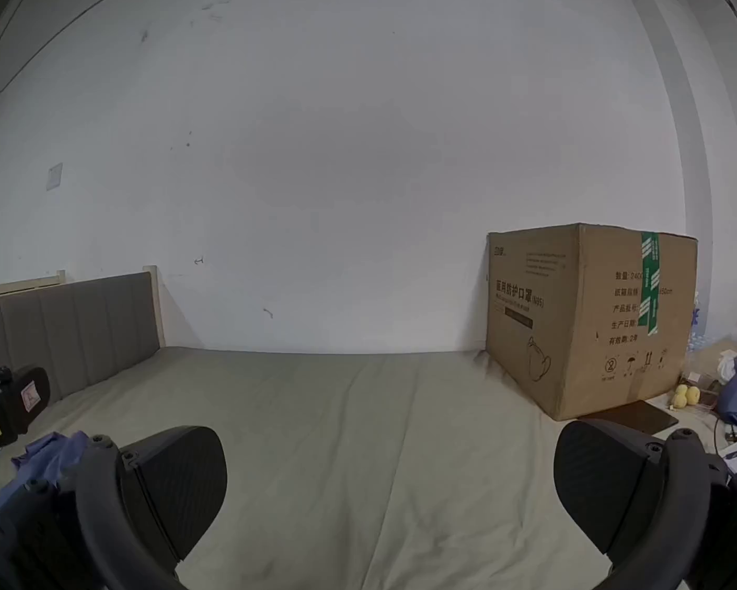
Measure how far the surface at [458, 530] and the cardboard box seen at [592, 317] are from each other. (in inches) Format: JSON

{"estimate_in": 21.5}

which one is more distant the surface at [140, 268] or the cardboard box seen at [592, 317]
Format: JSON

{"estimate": "surface at [140, 268]"}

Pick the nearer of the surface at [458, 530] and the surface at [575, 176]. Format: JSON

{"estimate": "surface at [458, 530]"}

